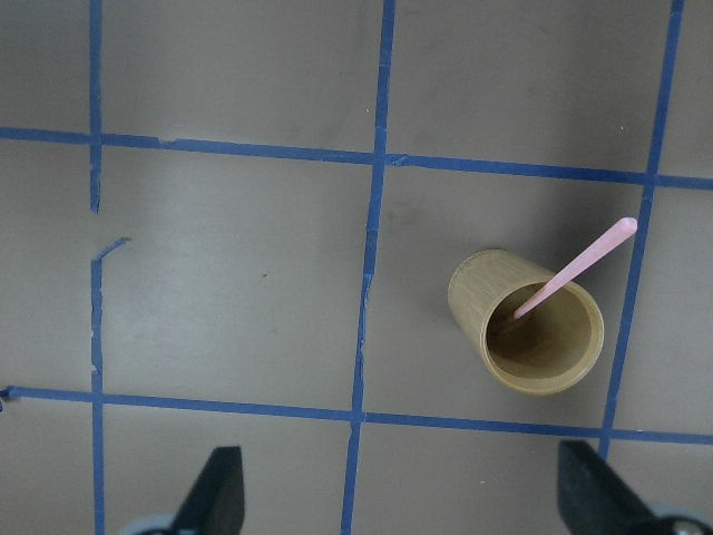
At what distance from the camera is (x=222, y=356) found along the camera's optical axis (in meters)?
0.481

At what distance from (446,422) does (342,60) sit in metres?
0.339

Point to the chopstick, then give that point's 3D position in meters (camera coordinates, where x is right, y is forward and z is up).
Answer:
(579, 265), at (0.125, 0.293, 0.001)

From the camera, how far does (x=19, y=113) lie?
0.443m

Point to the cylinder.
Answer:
[524,323]

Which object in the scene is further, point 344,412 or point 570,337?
point 344,412

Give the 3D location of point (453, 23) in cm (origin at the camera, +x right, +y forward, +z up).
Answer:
(7.9, 42.8, 20.1)

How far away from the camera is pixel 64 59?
43.5 centimetres

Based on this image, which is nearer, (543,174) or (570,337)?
(570,337)

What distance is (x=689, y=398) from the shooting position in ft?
1.592

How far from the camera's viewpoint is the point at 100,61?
0.435m

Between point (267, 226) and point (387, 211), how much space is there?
0.106 m

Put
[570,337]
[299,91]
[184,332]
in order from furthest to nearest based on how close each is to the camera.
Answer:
[184,332], [299,91], [570,337]

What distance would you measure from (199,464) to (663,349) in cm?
45.0

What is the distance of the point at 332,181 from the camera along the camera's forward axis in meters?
0.452

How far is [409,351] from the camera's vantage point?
18.85 inches

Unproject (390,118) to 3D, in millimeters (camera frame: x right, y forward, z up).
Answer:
(27, 442, 127)

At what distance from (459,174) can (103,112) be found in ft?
1.019

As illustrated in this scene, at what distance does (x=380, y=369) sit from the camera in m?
0.482
